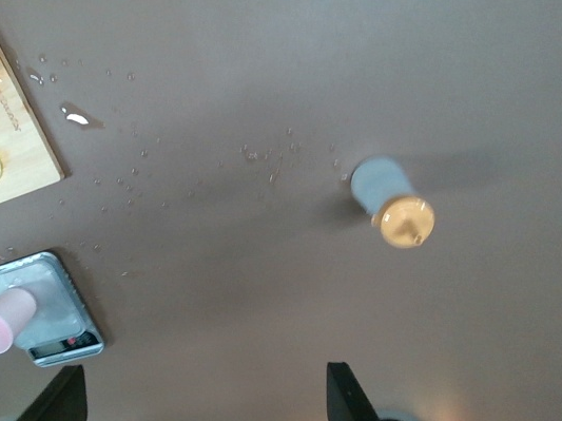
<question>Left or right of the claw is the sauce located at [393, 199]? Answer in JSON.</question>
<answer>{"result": "right"}</answer>
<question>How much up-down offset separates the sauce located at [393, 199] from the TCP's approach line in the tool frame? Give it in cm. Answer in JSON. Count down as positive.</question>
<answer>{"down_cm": -5.0}</answer>
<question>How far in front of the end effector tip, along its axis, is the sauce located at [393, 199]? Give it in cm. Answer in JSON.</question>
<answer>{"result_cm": 26.7}</answer>
